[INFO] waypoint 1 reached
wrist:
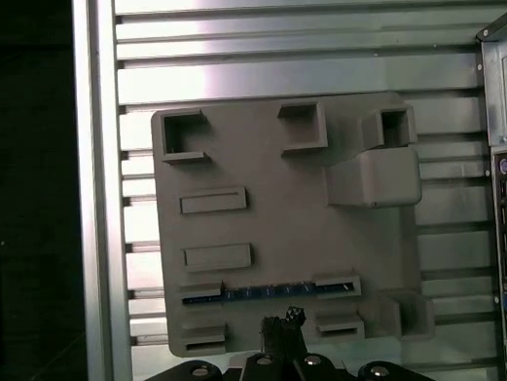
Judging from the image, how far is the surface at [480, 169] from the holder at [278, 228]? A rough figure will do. Approx. 19 cm.
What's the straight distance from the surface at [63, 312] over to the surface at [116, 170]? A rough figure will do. Approx. 99 cm.
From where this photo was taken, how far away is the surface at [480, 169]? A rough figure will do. Approx. 33 cm.
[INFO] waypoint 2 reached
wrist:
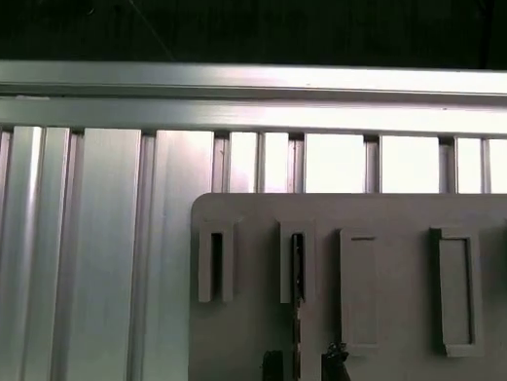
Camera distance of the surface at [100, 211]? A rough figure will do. Approx. 20 cm.
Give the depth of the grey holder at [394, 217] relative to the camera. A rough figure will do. Approx. 19 cm.
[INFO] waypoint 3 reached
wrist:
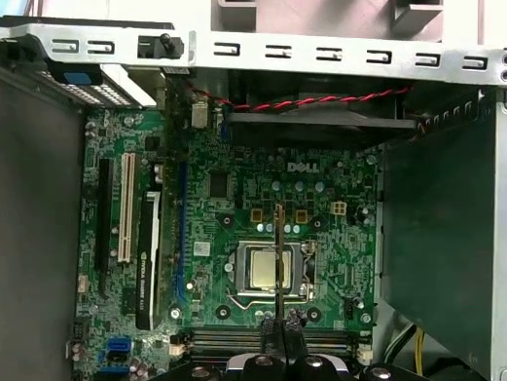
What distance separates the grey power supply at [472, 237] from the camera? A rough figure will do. Approx. 20 cm.
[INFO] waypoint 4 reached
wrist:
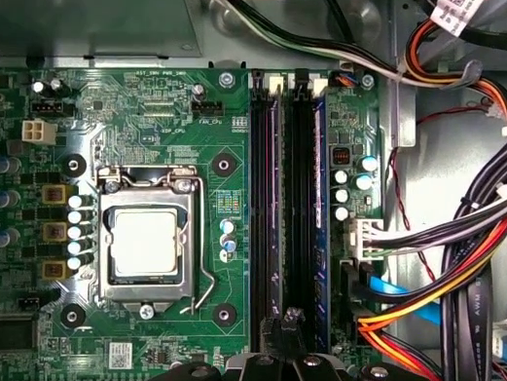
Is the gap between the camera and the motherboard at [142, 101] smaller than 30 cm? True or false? True.
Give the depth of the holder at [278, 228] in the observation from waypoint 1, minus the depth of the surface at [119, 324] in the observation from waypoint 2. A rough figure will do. 13 cm.
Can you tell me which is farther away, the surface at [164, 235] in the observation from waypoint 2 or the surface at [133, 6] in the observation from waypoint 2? The surface at [133, 6] in the observation from waypoint 2.
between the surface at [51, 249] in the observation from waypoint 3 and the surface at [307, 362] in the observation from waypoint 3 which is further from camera The surface at [51, 249] in the observation from waypoint 3.
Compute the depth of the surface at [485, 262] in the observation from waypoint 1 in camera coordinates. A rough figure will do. Approx. 33 cm.
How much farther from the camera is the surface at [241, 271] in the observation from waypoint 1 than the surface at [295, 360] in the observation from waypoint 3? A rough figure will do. 20 cm.
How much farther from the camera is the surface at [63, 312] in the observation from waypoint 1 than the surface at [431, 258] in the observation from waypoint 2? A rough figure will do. 95 cm.
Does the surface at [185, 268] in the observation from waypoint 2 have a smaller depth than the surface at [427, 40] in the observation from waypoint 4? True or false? False.
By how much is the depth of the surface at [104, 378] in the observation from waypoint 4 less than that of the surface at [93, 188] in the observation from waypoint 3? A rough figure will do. 12 cm.
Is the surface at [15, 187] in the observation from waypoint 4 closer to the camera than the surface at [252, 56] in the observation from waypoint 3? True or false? False.
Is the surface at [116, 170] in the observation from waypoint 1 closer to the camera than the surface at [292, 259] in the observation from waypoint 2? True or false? False.
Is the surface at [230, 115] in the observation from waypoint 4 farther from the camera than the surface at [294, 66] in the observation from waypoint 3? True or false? True.
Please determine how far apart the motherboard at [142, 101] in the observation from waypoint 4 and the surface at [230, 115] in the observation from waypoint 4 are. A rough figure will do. Approx. 5 cm.
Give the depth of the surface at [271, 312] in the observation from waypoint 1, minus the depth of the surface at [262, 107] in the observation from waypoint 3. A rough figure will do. 15 cm.
